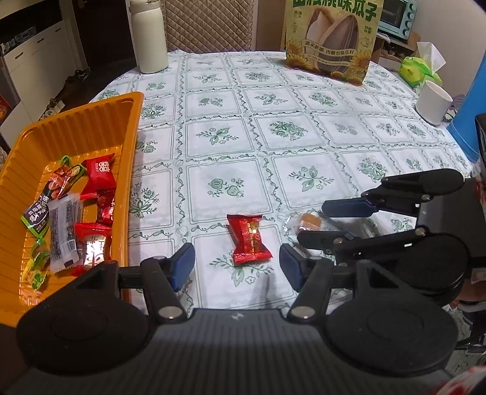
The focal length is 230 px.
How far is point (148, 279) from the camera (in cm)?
7.9
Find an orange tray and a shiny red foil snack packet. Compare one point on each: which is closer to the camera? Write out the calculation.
Orange tray: pixel (95, 129), depth ≈ 25.5 cm
Shiny red foil snack packet: pixel (250, 249), depth ≈ 19.3 cm
Comparison: 19.3 < 25.5
Answer: shiny red foil snack packet
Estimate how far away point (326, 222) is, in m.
0.222
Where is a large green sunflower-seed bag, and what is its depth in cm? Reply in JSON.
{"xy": [331, 36], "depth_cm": 34.8}
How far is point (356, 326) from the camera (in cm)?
4.8
